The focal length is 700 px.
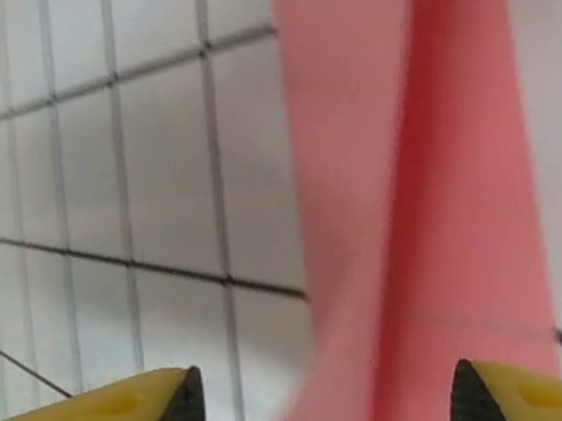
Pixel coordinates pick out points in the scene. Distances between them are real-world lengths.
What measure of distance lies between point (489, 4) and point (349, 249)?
96 millimetres

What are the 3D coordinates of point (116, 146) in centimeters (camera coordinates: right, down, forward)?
(-9.0, -3.6, 38.8)

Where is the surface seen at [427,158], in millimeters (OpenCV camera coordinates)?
(44, -15, 207)

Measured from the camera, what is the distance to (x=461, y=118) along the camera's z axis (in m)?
0.195

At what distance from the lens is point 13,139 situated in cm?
54.2

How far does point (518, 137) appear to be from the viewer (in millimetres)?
180

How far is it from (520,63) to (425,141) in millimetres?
39

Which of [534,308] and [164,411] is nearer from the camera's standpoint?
[164,411]

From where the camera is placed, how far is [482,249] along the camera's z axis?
19.5 centimetres

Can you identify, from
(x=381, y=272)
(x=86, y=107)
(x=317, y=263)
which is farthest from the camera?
(x=86, y=107)

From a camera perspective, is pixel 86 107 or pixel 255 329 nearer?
pixel 255 329

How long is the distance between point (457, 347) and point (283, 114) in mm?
106

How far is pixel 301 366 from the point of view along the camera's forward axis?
0.273 metres

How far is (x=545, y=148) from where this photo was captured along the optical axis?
0.573ft

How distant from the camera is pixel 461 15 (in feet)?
0.621

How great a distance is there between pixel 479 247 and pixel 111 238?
10.22 inches

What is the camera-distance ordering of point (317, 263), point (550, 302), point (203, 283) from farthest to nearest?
point (203, 283) → point (317, 263) → point (550, 302)

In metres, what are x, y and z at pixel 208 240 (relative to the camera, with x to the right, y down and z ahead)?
(-0.032, 0.013, 0.318)

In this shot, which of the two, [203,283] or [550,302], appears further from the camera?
[203,283]

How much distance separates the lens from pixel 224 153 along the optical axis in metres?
0.298

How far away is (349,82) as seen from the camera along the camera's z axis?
23.0 centimetres

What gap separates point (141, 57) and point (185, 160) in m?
0.065

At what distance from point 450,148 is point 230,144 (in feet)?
0.386
